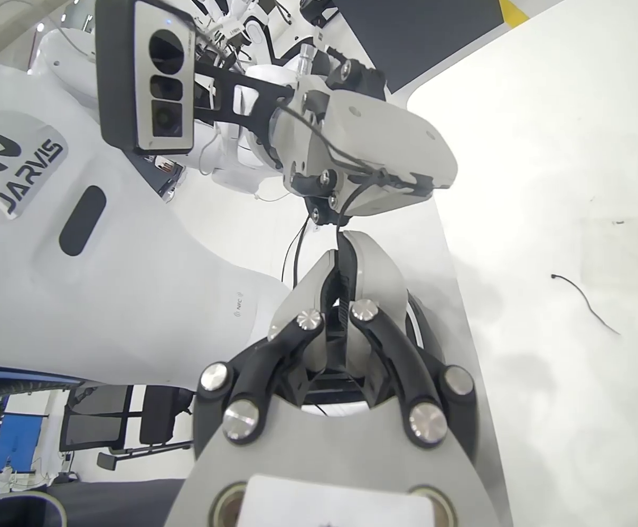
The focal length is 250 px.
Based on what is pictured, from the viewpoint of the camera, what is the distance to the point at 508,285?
33.1 cm

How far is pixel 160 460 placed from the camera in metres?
1.91

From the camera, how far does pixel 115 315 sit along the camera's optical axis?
24.1 centimetres

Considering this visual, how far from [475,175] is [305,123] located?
396 mm

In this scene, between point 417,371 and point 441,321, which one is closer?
point 417,371

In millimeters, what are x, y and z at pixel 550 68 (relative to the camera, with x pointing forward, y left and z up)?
(377, -407, 342)

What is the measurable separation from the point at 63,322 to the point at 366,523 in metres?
0.26

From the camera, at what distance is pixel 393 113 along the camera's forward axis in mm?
100

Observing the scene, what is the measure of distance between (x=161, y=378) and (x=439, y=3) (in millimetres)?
1851

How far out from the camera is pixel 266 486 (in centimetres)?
5.1

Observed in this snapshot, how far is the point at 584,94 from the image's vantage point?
1.086 ft

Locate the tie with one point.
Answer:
(353, 194)

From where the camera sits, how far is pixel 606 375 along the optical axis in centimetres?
24.3

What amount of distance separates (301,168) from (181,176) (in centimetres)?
445.6

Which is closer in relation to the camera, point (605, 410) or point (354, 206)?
point (354, 206)

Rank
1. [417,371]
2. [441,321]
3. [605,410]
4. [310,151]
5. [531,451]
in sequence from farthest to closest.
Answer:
1. [441,321]
2. [531,451]
3. [605,410]
4. [310,151]
5. [417,371]

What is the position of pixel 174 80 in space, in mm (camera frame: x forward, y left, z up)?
(115, 69, 88)

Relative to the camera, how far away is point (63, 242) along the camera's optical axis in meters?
0.20
